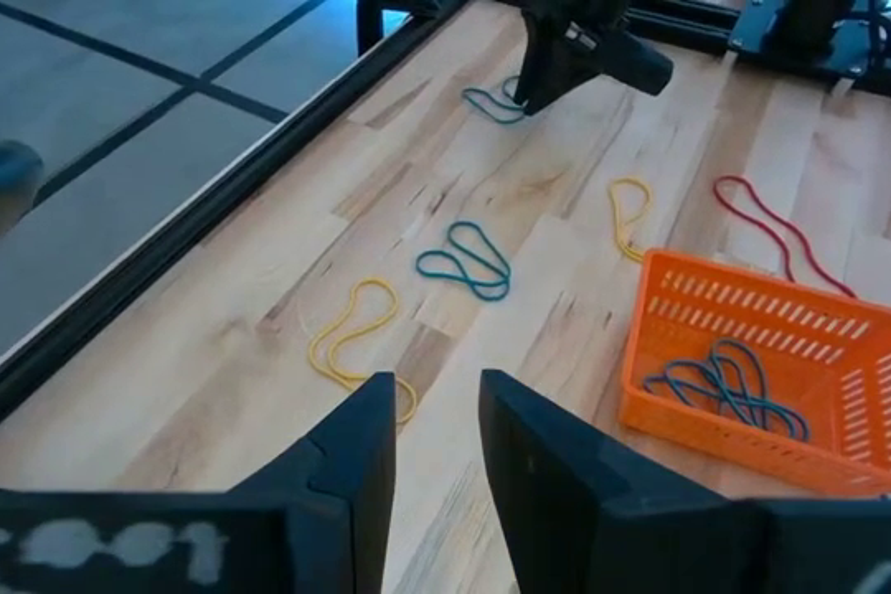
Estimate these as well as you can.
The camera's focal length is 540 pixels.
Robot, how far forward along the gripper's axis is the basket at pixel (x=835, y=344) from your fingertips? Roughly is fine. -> About 21cm
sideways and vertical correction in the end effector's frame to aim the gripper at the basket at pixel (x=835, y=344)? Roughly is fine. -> Right: 27cm, then down: 8cm
